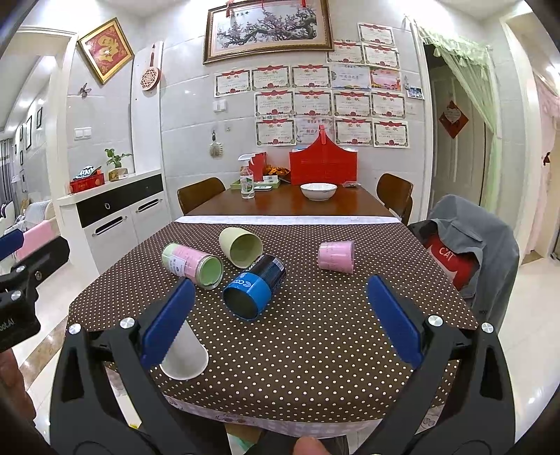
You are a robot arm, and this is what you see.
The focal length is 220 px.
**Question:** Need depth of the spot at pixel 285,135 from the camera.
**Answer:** 1.430m

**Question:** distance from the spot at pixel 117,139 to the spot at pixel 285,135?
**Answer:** 1.438m

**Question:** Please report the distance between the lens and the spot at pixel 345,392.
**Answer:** 0.182m

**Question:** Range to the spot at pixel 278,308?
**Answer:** 0.342m

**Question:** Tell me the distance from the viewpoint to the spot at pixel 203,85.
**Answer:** 1.363m

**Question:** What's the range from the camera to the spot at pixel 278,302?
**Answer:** 0.356m

